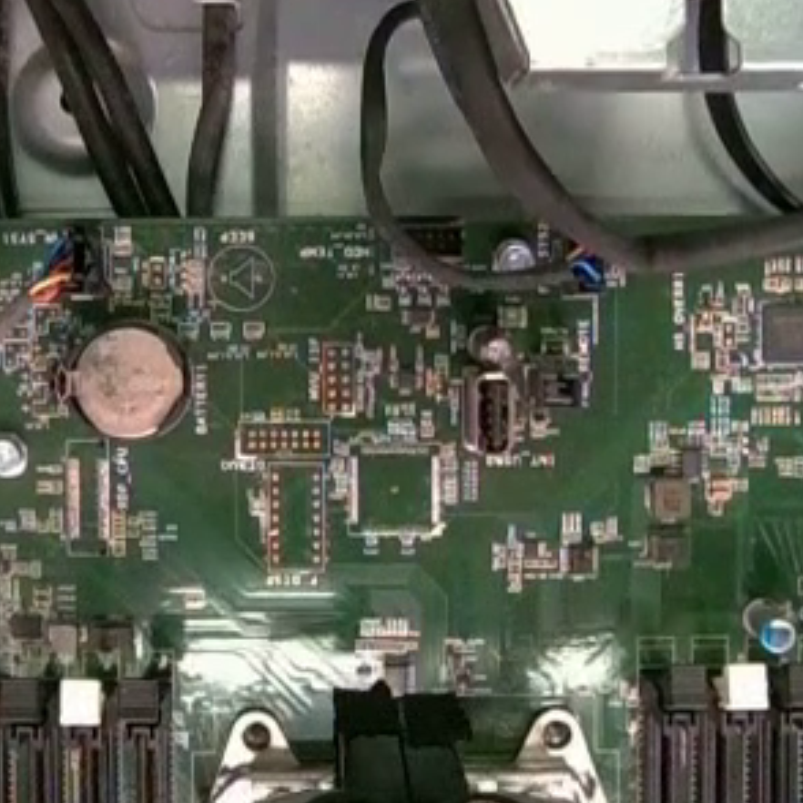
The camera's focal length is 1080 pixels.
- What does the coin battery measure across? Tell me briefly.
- Looks like 0.021 m.
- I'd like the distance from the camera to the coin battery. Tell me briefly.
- It's roughly 0.195 m from the lens.
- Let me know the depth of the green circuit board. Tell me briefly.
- About 0.200 m from the camera.
